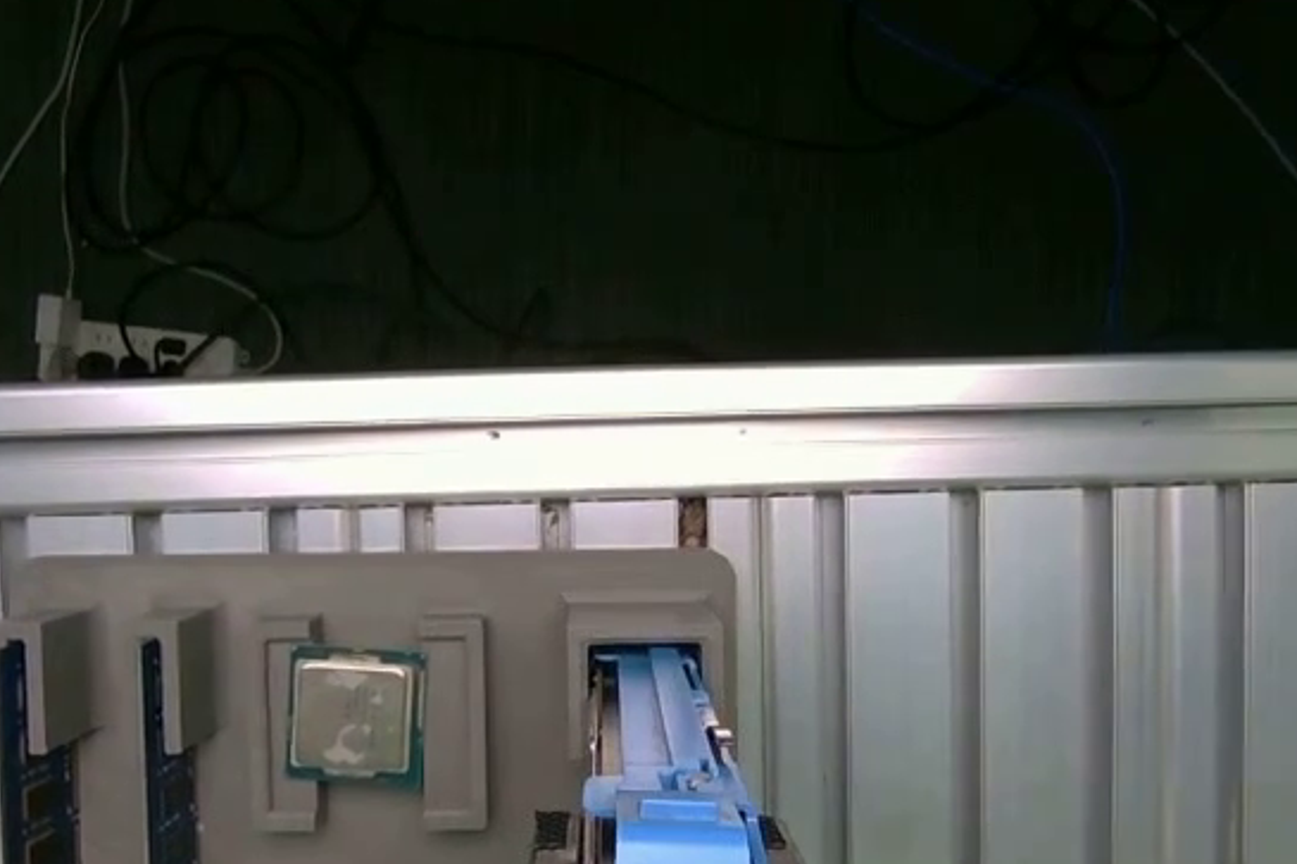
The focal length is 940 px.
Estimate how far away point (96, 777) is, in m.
0.269
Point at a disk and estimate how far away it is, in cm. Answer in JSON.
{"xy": [660, 705], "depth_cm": 19.5}
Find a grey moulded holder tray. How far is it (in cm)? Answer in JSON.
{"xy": [498, 586], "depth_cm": 26.7}
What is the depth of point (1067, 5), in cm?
109.9
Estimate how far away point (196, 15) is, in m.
1.091
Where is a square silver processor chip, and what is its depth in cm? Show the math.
Location: (355, 715)
Opposite edges: (350, 776), (356, 652)
Span in pixels = sqrt((356 - 350)^2 + (776 - 652)^2) = 124 px
Physical span ≈ 3.4 cm
Distance from the camera = focal length * physical span / span in pixels = 940 * 3.4 / 124 = 25.8 cm
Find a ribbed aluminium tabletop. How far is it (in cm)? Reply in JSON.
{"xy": [1043, 696], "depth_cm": 28.0}
